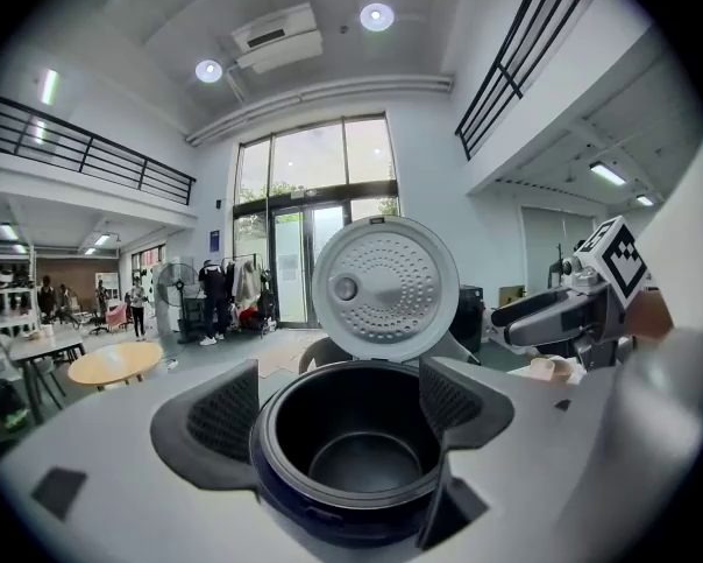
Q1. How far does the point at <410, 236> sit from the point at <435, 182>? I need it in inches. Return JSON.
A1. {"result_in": 140.8}

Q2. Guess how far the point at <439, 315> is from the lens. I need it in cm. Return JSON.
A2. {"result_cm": 28.6}

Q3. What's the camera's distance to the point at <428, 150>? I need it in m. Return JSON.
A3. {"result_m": 2.936}

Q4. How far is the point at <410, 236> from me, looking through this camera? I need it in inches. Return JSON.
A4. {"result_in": 11.7}

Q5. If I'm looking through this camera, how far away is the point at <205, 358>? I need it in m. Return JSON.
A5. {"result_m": 2.284}

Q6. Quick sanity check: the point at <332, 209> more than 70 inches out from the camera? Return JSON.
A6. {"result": true}

